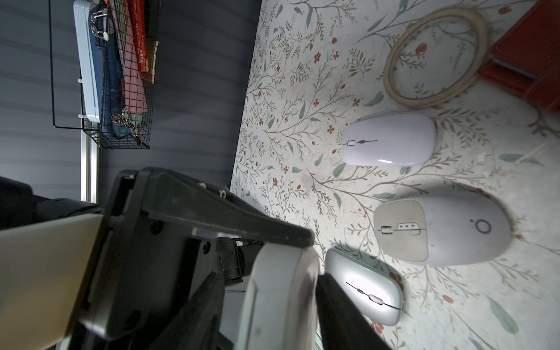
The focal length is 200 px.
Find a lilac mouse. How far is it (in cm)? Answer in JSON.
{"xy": [390, 141], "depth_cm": 22.6}
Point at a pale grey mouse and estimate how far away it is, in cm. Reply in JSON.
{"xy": [448, 231], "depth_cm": 17.2}
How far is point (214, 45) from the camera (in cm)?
54.6
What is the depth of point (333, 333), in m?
0.071
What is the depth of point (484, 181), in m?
0.179
